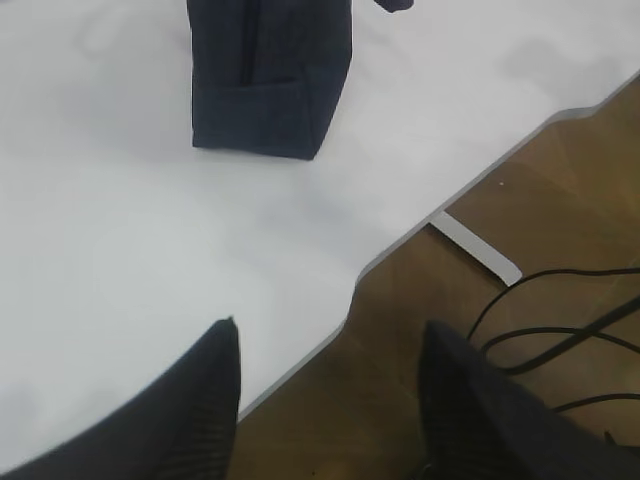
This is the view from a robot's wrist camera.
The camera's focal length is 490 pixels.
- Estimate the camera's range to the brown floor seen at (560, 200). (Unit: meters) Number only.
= 1.469
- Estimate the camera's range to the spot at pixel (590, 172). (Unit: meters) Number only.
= 1.541
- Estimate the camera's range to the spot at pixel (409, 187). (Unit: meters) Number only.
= 0.473
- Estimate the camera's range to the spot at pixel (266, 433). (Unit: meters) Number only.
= 1.081
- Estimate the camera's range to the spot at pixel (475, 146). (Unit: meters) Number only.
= 0.511
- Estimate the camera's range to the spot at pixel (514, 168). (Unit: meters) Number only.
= 1.535
